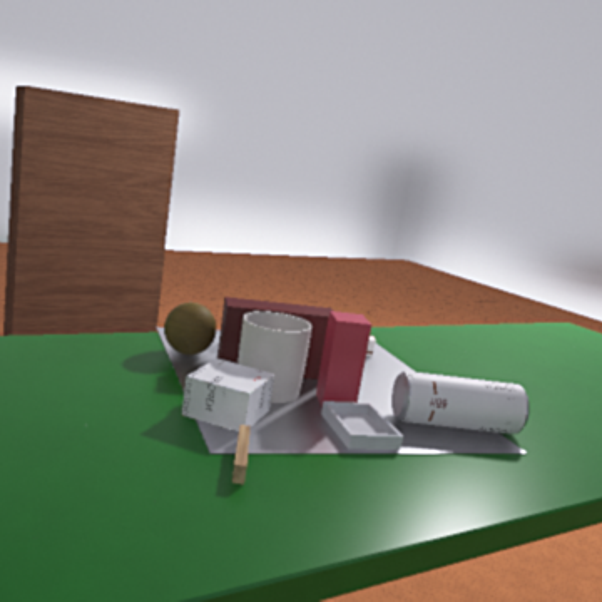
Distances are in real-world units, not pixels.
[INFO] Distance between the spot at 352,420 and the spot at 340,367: 5.7 centimetres
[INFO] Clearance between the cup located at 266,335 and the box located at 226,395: 1.7 centimetres
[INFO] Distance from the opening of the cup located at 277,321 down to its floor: 7.6 centimetres
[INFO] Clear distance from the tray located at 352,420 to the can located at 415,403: 2.3 centimetres
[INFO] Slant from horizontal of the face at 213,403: 90 degrees
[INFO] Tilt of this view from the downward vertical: 77 degrees
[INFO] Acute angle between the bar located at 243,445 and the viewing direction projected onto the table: 4 degrees
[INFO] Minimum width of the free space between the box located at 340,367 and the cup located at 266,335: 1.9 centimetres
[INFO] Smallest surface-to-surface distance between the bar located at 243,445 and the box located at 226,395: 1.5 centimetres
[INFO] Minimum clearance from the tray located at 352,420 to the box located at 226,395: 5.7 centimetres
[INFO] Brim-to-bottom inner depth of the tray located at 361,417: 1.2 centimetres
